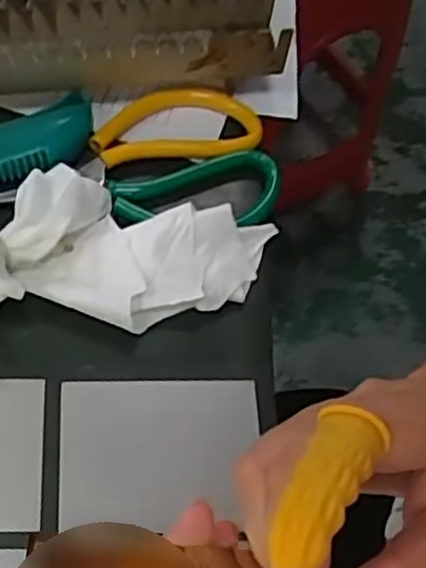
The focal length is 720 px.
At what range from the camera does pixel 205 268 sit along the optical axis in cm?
39.8

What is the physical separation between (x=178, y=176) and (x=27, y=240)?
0.351 ft

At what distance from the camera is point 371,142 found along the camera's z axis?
1.42m

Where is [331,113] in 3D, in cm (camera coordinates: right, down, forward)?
(22.0, -31.5, 150.9)

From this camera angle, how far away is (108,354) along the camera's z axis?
14.66 inches

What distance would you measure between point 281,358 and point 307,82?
0.55 m

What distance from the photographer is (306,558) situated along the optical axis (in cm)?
17.6

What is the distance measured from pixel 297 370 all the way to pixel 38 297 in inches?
35.10

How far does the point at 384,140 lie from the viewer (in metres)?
1.48

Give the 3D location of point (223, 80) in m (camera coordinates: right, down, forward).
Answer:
(0.003, -0.118, 0.464)

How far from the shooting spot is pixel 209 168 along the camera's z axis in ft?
1.45

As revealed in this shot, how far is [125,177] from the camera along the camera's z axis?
1.416 ft

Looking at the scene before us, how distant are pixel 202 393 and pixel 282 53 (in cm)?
20.8

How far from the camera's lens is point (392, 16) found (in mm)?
1179

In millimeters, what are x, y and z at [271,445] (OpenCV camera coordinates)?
(18, 52, 226)

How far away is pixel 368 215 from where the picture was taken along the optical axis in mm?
1395

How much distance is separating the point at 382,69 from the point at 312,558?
1199 mm

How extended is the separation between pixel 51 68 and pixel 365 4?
2.566 feet
